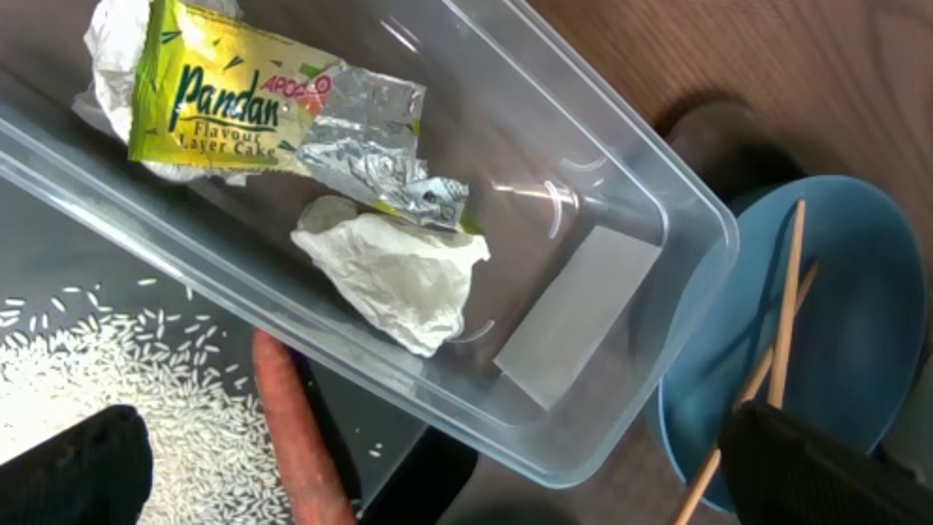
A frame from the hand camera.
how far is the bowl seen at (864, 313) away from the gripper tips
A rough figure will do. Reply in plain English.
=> Distance from the fingertips to the bowl seen at (864, 313): 16 in.
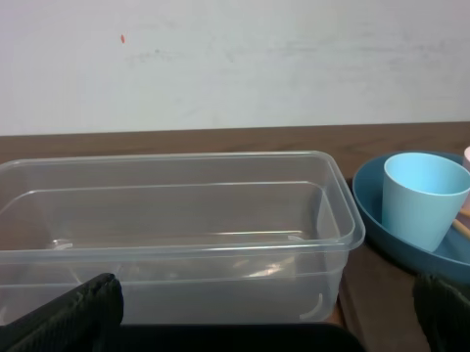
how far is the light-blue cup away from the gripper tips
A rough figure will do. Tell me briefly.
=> Distance from the fingertips to the light-blue cup: 11 in.
